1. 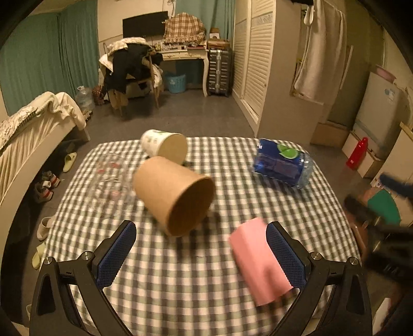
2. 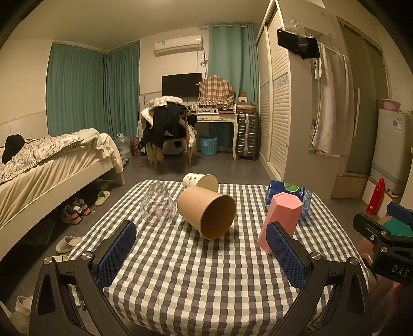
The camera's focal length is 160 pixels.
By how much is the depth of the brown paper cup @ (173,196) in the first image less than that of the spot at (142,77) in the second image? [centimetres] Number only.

240.5

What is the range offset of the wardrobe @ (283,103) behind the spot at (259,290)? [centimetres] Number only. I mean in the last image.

110.3

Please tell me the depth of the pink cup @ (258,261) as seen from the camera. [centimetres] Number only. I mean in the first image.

14.1

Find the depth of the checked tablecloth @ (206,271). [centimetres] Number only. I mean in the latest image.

21.0

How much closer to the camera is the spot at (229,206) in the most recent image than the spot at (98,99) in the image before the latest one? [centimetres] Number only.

171.8

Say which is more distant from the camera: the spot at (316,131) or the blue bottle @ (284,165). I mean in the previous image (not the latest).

spot at (316,131)

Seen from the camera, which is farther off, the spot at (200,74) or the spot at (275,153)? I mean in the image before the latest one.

spot at (200,74)

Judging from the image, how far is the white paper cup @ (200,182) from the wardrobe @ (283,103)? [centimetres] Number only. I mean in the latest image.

142.3

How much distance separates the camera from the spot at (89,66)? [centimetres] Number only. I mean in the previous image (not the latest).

186.1

